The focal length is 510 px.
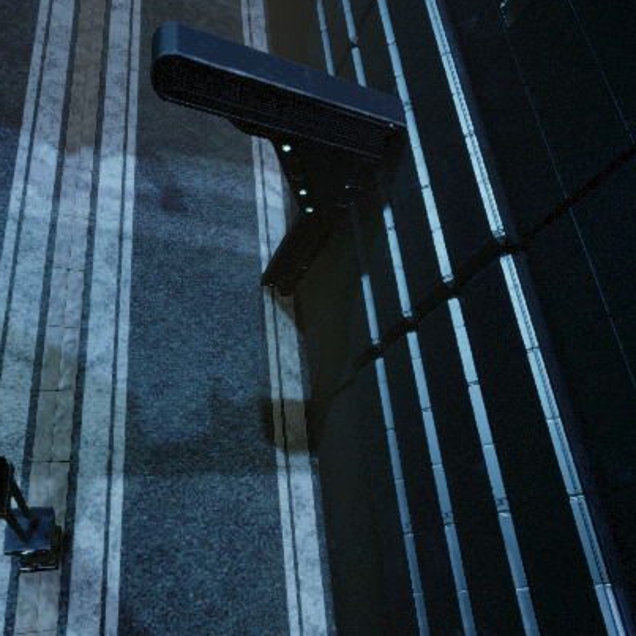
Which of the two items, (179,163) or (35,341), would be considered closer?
(35,341)

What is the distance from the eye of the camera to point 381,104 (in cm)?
784

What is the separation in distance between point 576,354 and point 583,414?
59 centimetres

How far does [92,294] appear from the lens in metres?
9.87

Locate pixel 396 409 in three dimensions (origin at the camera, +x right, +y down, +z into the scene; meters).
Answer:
(1.15, 1.36, 7.26)

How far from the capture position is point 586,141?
17.1 feet

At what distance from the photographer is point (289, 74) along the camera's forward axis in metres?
7.26

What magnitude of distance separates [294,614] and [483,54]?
29.8 ft

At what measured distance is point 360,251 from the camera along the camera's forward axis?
895cm

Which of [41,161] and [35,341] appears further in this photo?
[41,161]

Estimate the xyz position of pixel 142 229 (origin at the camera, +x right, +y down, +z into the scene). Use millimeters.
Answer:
(-3712, -1808, 11011)

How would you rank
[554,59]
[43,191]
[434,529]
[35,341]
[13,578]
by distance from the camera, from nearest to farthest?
[554,59] < [434,529] < [13,578] < [35,341] < [43,191]

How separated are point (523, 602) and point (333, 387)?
5.40 m

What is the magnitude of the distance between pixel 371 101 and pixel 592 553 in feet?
21.3

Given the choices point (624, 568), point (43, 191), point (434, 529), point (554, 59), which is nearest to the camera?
point (624, 568)

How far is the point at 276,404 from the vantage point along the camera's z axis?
33.7ft

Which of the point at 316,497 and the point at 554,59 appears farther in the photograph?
the point at 316,497

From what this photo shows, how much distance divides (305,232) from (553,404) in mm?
6344

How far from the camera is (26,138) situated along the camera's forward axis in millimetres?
10943

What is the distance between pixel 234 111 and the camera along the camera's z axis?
734 centimetres

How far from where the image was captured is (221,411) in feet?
31.9

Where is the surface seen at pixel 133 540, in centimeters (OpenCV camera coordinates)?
(-305, 369, 799)

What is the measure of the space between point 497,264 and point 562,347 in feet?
4.02
